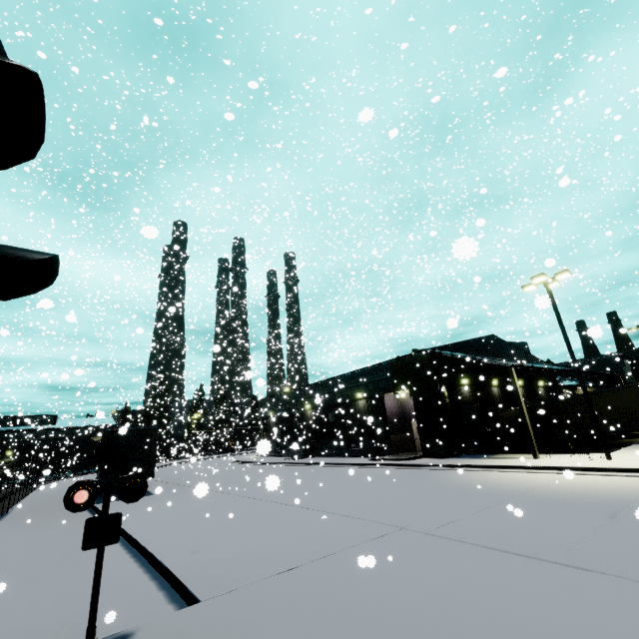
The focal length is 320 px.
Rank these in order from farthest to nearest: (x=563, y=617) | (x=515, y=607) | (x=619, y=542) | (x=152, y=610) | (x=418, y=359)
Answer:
(x=418, y=359) > (x=619, y=542) > (x=152, y=610) > (x=515, y=607) > (x=563, y=617)

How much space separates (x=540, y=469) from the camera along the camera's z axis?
51.4ft

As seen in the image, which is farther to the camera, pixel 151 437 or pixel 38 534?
pixel 151 437

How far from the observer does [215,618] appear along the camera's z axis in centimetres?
474

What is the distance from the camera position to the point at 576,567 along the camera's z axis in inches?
207

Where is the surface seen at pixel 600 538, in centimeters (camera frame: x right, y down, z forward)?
(622, 485, 707)

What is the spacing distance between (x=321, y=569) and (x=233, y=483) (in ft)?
58.5

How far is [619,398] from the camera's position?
2167 centimetres

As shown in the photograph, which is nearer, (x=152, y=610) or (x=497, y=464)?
(x=152, y=610)

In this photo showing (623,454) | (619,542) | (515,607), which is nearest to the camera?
(515,607)

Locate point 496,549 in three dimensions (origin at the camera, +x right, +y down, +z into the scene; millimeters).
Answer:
(3480, 4519, 6273)

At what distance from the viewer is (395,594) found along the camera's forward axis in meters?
4.97

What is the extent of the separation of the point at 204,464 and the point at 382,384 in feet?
96.7

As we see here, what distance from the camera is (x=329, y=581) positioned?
5590 mm

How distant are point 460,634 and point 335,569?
8.94 feet

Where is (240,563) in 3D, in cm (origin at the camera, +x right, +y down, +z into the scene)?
(-168, 518, 677)

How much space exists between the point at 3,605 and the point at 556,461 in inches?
836

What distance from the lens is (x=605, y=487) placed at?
452 inches

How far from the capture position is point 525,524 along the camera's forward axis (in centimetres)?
841

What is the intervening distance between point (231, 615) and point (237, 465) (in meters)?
35.2

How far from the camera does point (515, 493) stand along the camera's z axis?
11766mm

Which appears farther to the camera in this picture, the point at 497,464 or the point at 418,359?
the point at 418,359

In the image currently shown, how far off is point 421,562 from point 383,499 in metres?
7.26
